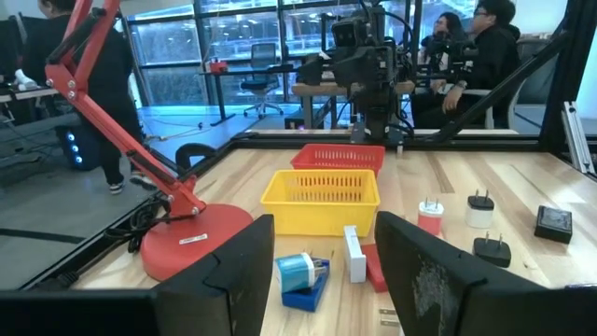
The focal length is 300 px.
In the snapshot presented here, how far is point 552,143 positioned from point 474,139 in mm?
145

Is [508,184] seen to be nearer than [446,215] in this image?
No

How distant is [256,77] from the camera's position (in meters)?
4.815

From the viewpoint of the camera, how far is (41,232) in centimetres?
219.8

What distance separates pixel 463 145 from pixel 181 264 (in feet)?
2.073

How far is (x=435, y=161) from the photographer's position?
63.8 centimetres

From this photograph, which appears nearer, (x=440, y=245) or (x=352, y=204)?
(x=440, y=245)

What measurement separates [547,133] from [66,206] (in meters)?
3.199

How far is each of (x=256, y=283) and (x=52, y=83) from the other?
0.459 meters

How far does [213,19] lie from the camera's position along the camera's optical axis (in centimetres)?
450.0

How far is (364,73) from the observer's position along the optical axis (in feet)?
1.655

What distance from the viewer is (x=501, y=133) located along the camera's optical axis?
0.742m

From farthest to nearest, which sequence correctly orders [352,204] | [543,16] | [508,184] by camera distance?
[543,16]
[508,184]
[352,204]

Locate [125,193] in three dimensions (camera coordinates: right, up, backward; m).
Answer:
(-1.591, -0.207, -2.726)

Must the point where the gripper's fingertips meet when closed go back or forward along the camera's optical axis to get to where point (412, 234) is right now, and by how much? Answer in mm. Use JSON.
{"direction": "back", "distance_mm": 26}

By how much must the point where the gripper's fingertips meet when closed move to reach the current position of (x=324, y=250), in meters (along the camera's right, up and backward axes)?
(0.020, -0.082, -0.274)

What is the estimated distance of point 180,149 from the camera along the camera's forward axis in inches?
27.98

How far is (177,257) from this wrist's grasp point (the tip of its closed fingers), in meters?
0.292

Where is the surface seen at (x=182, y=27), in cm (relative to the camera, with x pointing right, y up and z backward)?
(-182.0, 220.6, -461.7)

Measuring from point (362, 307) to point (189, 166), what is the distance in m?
0.536

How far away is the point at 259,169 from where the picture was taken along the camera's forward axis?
26.06 inches

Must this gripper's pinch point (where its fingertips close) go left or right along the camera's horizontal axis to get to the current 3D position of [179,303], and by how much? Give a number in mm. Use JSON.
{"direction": "left", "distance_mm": 26}

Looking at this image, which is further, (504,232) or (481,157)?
(481,157)

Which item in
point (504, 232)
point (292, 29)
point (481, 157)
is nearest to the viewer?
point (504, 232)

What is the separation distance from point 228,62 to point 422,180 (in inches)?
184.71

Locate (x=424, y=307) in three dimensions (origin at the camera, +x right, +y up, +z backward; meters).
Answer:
(0.030, -0.033, -0.073)

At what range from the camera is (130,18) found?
4.640 m
